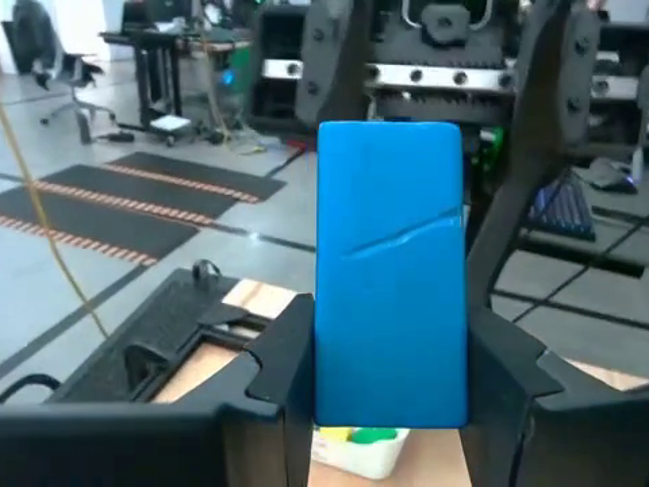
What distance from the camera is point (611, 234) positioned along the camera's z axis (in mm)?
958

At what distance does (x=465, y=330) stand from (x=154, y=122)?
4562 mm

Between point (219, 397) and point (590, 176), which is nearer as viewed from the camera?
point (219, 397)

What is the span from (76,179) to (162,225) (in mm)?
1054

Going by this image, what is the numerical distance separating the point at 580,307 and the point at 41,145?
435.6cm

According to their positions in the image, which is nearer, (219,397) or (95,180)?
(219,397)

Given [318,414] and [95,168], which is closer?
[318,414]

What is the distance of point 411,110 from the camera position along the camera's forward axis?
0.703ft

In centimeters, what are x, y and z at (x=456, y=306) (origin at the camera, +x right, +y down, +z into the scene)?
(2.6, 1.2, 8.5)

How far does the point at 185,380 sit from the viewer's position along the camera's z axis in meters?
0.610

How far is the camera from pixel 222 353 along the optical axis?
0.661 metres

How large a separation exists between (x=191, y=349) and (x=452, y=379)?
0.621m

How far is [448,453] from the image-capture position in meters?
0.535

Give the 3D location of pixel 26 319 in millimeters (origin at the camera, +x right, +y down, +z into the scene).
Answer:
(-1321, 339, 1948)

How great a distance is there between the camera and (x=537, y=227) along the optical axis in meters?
0.948

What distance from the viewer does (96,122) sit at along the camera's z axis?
433.7cm

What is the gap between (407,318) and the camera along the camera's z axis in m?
0.086

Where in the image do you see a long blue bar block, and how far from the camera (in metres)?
(391, 272), 0.087 metres
